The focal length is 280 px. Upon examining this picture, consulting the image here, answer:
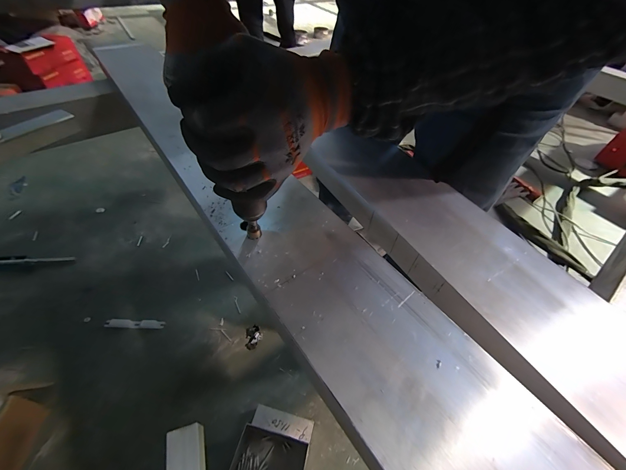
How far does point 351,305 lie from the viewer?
0.982ft

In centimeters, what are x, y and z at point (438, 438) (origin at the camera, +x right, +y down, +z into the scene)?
(10.7, 17.3, 23.4)

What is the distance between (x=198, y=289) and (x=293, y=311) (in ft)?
2.58

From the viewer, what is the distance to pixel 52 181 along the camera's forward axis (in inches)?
48.01

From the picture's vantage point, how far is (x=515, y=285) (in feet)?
1.09

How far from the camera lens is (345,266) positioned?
1.099 ft

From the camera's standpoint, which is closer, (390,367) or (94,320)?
(390,367)

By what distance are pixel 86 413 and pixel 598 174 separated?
2.37 metres

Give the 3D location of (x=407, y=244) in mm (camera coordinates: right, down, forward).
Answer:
(127, 13, 370)

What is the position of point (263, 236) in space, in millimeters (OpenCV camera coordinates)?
(-65, 1, 359)

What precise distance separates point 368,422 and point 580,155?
229.8 centimetres

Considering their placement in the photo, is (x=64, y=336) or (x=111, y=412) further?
(x=64, y=336)

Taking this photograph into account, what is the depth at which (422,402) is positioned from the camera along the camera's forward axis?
24.9 cm

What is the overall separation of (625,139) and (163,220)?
237.9 centimetres

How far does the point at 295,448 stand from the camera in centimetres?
65.3

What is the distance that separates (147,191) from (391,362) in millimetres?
1358

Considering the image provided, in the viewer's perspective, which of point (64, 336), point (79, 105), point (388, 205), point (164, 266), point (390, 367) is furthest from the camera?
point (164, 266)

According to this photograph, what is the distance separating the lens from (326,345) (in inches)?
10.68

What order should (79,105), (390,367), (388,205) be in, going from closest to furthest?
1. (390,367)
2. (388,205)
3. (79,105)

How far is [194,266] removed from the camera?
3.395 ft

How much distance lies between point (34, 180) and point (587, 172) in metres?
2.74

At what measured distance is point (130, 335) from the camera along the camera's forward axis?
2.781 feet

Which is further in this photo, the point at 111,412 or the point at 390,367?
the point at 111,412
